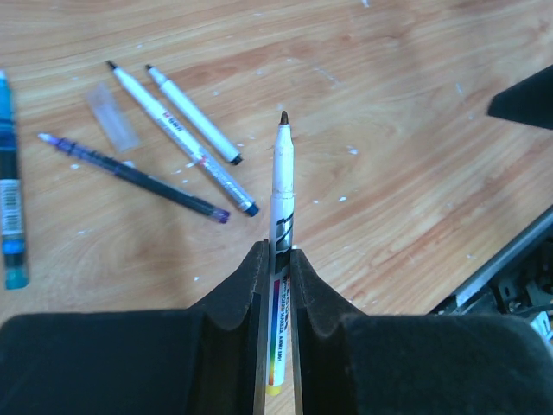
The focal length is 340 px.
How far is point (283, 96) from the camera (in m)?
0.264
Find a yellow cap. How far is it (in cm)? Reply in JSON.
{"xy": [273, 391], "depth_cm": 16.3}
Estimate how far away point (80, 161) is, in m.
0.204
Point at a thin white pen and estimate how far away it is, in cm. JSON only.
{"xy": [216, 137], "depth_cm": 23.2}
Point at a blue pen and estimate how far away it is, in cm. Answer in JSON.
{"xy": [10, 185], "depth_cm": 18.2}
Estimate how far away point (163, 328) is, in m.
0.034
